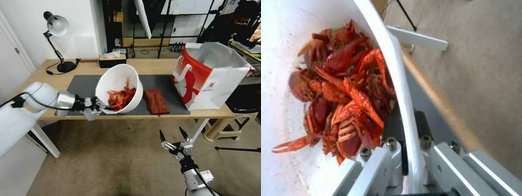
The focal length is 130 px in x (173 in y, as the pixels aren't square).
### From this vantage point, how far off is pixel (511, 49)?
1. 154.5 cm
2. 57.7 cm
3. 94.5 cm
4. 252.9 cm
3

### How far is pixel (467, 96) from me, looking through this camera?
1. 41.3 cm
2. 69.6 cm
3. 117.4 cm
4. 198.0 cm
3

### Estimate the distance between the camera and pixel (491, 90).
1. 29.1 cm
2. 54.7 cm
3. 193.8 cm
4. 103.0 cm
4

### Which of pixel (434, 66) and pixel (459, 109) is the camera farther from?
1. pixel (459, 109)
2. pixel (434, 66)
2

